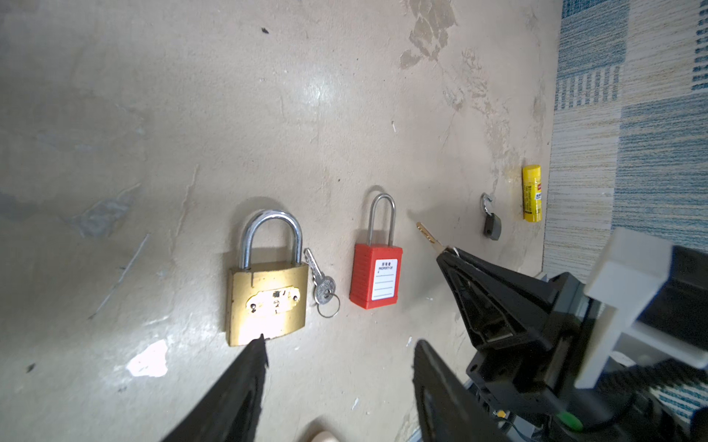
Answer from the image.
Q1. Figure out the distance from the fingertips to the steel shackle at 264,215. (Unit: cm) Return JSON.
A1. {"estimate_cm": 8.3}

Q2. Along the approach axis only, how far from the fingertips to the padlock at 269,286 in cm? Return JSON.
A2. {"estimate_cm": 4.9}

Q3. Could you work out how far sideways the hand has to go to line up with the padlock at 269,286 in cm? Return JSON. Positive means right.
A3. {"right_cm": -3.9}

